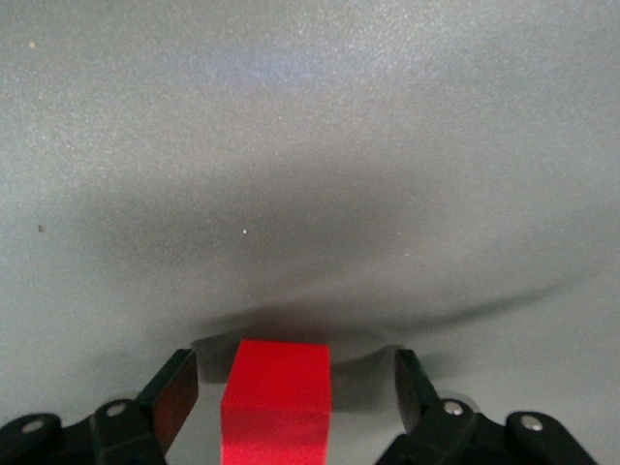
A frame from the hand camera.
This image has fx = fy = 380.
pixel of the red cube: <278, 402>
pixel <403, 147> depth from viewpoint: 12.4 cm.
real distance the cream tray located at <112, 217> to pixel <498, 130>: Not visible.
